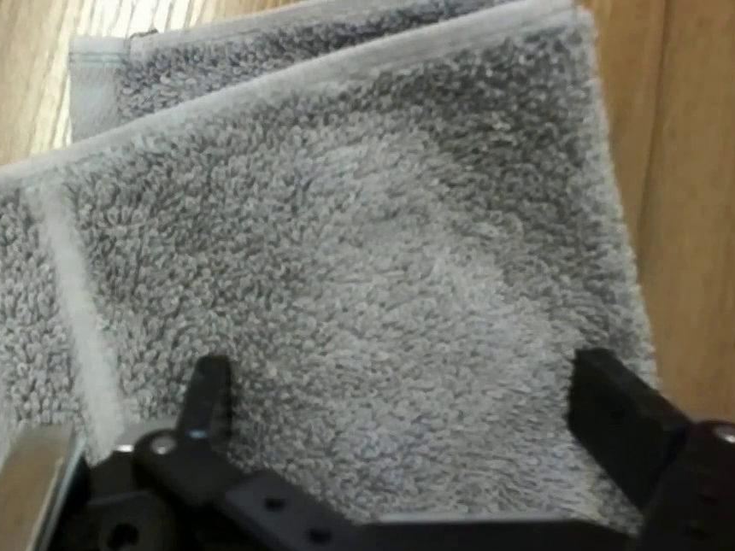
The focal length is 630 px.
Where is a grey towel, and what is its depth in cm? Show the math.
Pixel: (341, 225)
Edge pixels: (29, 363), (630, 253)
Apparent size = √((630 - 29)² + (363 - 253)²) = 611 px
Physical size ≈ 16.2 cm
Distance from the camera = focal length · physical size / apparent size = 630 · 16.2 / 611 = 16.7 cm
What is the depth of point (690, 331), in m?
0.17
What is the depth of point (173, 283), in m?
0.17
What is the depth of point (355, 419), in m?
0.17
